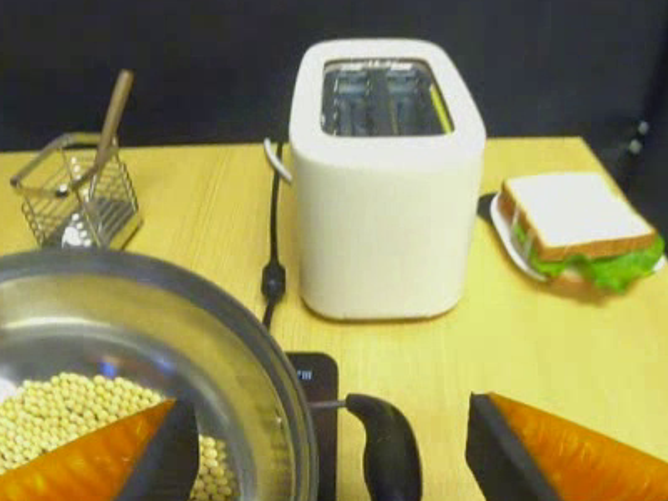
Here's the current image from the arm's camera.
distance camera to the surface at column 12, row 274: 25cm
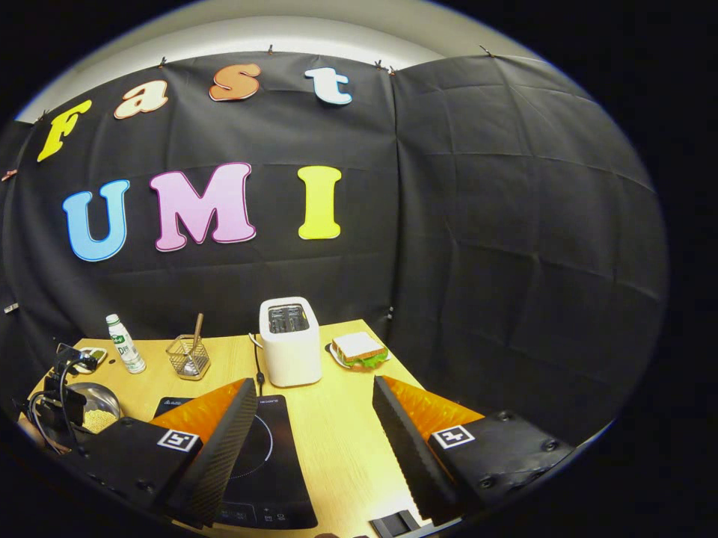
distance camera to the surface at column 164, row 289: 65cm
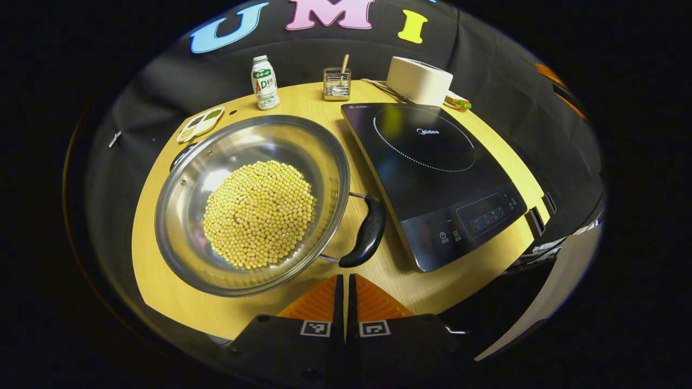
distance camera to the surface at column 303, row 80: 56cm
